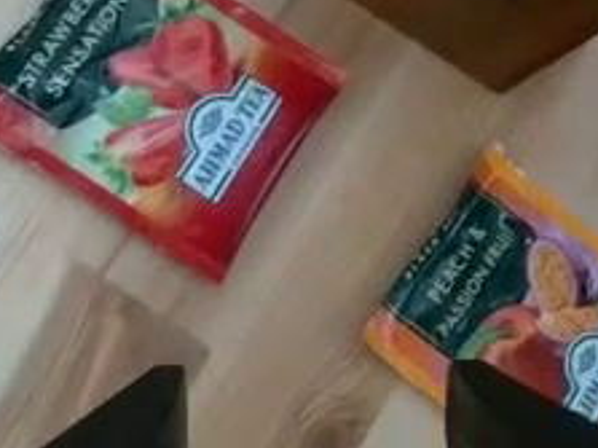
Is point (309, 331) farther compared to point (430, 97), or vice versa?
point (430, 97)

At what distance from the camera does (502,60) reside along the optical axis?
22.6cm

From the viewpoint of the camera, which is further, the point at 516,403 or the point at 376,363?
the point at 376,363

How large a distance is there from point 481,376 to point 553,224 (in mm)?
144

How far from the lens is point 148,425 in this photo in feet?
0.278

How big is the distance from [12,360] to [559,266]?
0.464 feet

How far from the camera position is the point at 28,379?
19.6 cm

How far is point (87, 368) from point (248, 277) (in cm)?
4.5

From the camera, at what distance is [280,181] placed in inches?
8.67

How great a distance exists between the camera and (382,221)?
226mm

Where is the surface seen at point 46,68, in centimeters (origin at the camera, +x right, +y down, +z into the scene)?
(-6.0, -3.7, 20.5)

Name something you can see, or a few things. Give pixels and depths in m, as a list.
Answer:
- strawberry sachet (146, 84): 0.210 m
- peach sachet (534, 301): 0.230 m

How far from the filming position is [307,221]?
0.724 feet

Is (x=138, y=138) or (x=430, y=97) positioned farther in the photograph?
(x=430, y=97)

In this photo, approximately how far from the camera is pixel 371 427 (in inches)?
8.49

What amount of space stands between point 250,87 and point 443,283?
0.228 ft

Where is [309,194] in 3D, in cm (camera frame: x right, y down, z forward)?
(0.2, -0.7, 22.2)

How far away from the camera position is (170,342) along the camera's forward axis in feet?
0.676
